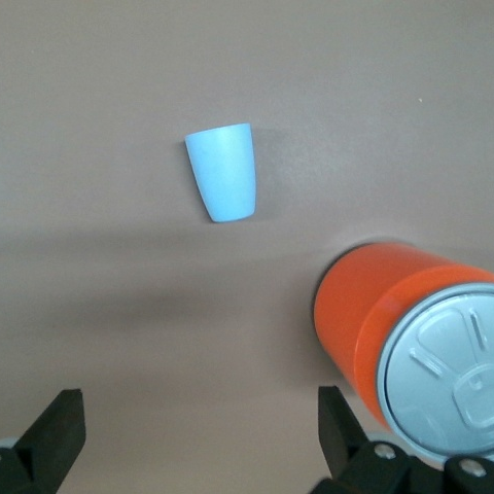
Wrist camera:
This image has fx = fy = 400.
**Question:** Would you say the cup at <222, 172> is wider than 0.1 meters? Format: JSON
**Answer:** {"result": false}

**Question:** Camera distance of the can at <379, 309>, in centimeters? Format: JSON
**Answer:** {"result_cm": 36.0}

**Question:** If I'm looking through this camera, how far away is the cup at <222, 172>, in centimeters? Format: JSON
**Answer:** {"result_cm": 43.9}

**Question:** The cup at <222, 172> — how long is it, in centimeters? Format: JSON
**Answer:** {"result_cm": 10.7}

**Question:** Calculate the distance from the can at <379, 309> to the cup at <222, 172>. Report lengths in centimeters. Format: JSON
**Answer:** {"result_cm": 21.4}

